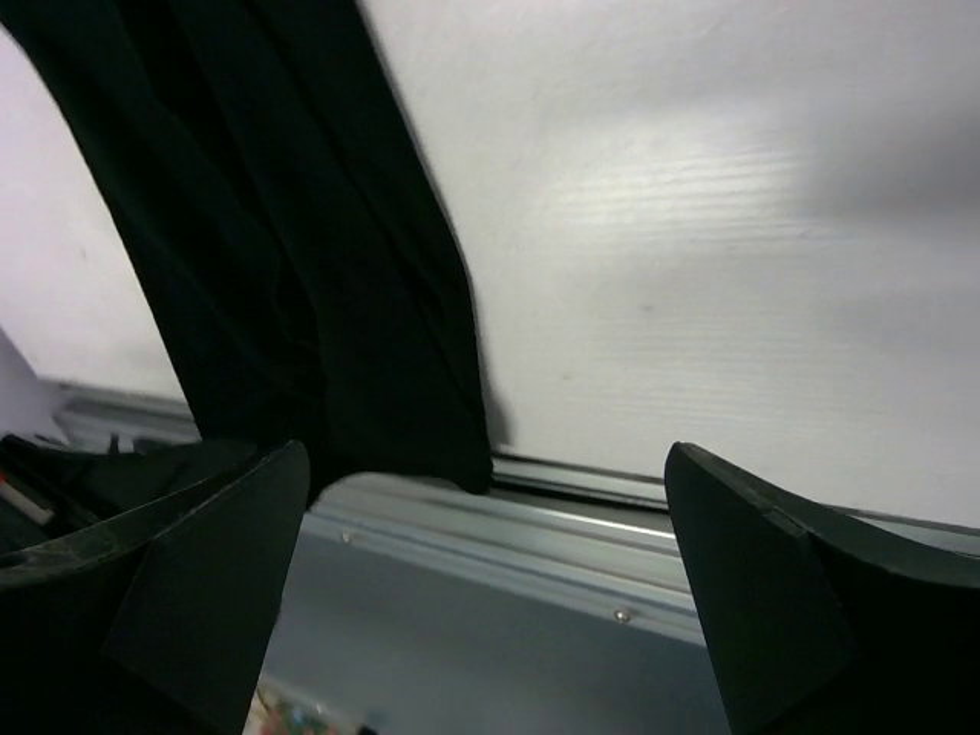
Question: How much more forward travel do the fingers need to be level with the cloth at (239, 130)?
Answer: 0.190m

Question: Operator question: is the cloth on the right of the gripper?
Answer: No

